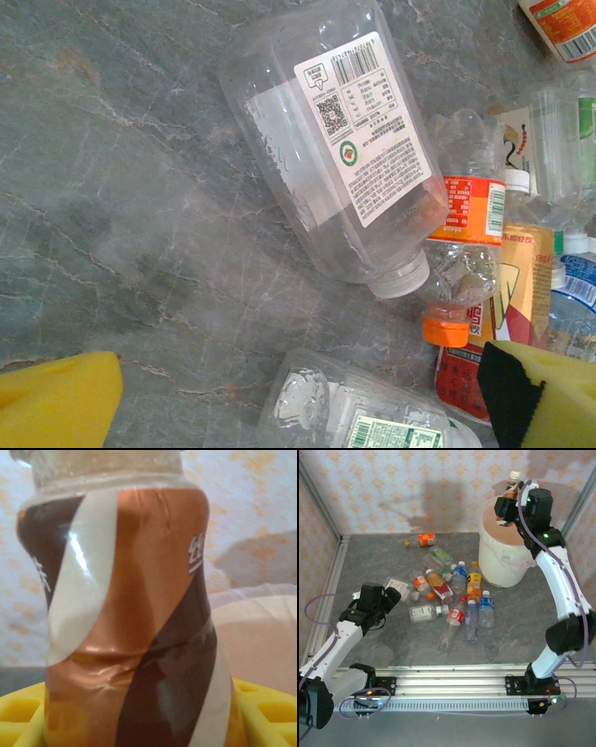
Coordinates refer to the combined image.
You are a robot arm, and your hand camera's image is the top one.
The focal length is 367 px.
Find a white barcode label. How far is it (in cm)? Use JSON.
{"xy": [379, 140], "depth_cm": 19.3}
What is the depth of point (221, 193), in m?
0.20
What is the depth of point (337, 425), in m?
0.17
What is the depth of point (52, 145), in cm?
16.1
